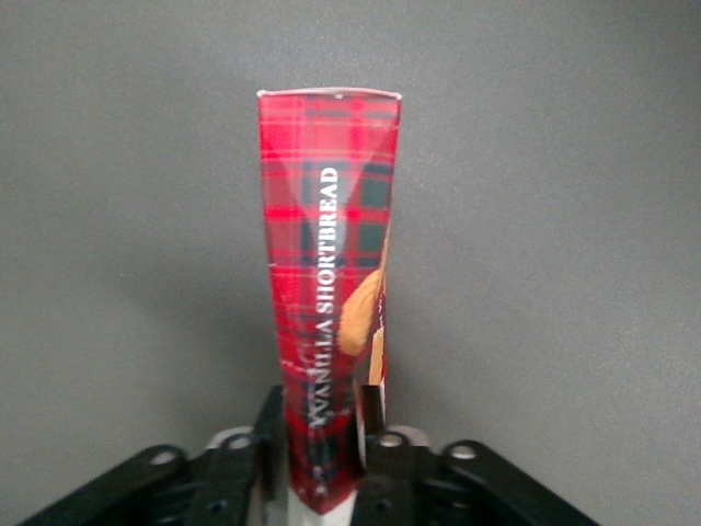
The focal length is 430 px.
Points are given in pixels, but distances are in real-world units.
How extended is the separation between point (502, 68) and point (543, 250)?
98mm

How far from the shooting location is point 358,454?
0.137 meters

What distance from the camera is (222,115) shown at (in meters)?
0.221

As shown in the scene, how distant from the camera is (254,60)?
21.8cm

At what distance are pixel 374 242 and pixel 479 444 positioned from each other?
0.203 feet

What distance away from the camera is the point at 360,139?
0.120m

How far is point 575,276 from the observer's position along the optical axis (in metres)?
0.232

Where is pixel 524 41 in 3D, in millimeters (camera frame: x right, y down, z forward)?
(88, -118, 218)

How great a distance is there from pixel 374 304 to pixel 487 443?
0.518 ft

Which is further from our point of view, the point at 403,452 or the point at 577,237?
the point at 577,237

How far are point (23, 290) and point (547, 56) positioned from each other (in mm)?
306

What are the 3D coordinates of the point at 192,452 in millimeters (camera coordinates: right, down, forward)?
(-92, 105, 241)

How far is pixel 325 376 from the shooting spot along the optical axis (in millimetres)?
128

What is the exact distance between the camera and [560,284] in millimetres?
233

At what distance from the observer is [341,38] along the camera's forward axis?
21.7 cm

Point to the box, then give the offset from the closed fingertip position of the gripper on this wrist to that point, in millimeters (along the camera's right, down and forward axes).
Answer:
(329, 274), offset (5, -51, -40)

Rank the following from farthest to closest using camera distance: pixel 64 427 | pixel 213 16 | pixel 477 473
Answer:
pixel 64 427
pixel 213 16
pixel 477 473

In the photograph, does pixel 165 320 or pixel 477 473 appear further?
pixel 165 320
